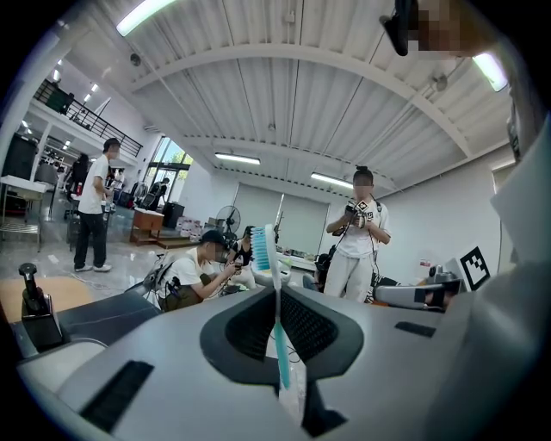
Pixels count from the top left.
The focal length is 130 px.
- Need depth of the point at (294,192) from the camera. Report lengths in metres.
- around 4.23 metres
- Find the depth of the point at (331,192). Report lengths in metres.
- around 4.25 metres
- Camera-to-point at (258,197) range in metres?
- around 4.19 metres
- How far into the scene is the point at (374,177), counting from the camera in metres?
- around 2.45 metres
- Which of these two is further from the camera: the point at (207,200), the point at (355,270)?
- the point at (207,200)
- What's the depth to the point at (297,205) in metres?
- around 4.29 metres
